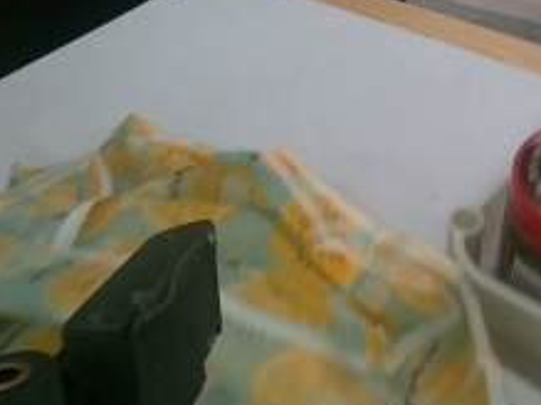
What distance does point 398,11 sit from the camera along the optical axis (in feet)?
1.461

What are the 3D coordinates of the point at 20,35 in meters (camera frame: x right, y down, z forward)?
(-0.496, -0.336, 1.188)

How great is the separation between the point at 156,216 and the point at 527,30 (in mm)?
1543

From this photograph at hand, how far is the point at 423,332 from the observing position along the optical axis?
0.203 meters

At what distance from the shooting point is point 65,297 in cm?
24.3

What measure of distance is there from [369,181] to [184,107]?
155 mm

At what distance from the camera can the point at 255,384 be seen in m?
0.197

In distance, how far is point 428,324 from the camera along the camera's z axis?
20.4 cm

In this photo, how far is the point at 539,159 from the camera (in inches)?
7.31

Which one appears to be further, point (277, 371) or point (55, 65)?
point (55, 65)

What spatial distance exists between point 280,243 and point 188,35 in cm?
27.1

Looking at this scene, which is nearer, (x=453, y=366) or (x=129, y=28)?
(x=453, y=366)

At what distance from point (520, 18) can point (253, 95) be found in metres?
1.460

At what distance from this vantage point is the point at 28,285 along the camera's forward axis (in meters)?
0.251

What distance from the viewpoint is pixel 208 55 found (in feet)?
1.425

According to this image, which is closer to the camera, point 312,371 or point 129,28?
point 312,371

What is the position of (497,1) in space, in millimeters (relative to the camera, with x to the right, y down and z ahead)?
(717, -639, 1630)

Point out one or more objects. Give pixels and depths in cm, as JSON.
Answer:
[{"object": "bag", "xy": [307, 322], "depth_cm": 21.5}]
